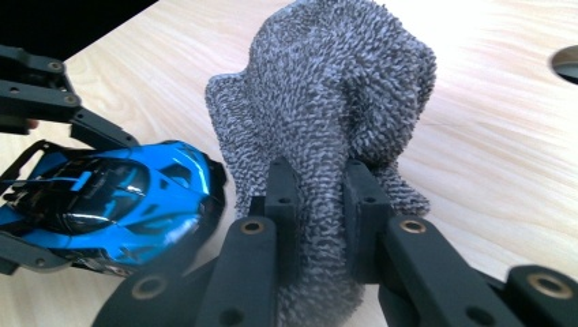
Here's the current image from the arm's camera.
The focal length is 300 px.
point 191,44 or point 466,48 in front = Point 466,48
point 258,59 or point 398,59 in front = Point 398,59
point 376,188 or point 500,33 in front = Point 376,188
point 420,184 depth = 0.198 m
